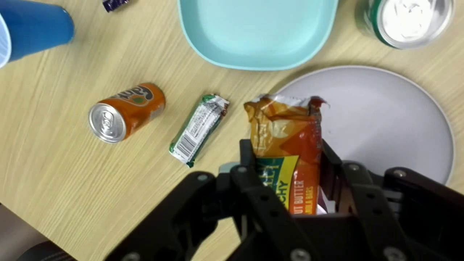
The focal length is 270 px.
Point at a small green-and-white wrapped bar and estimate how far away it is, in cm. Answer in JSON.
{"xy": [197, 131], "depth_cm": 38.8}
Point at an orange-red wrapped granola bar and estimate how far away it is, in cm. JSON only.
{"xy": [290, 137], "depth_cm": 14.2}
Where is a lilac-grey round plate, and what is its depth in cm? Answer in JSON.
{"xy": [380, 109], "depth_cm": 34.2}
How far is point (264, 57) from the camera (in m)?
0.357
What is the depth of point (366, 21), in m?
0.268
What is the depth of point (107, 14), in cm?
39.3
